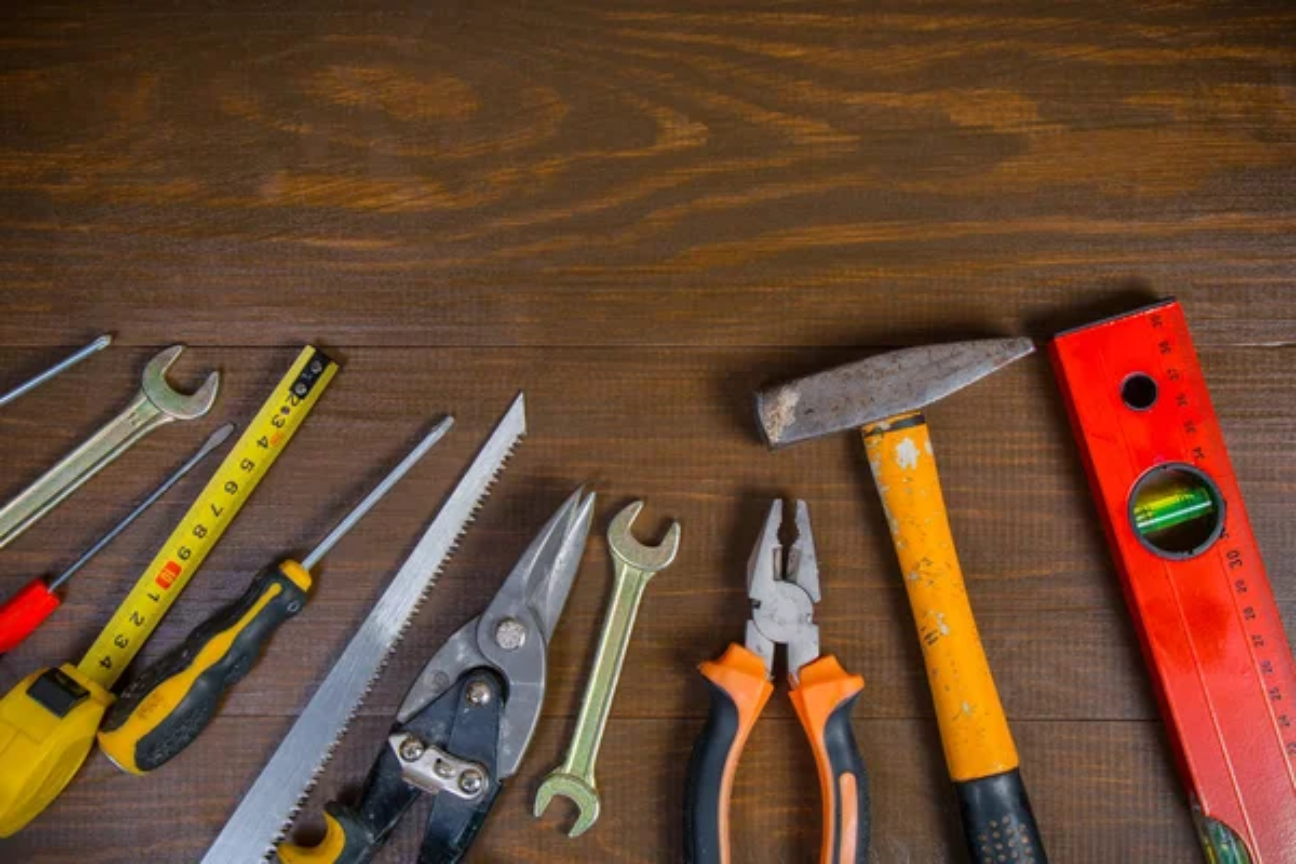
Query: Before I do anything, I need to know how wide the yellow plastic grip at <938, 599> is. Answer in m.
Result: 0.020 metres.
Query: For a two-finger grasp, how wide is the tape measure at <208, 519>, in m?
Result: 0.015 metres.
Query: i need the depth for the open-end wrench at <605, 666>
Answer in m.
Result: 0.641 metres.
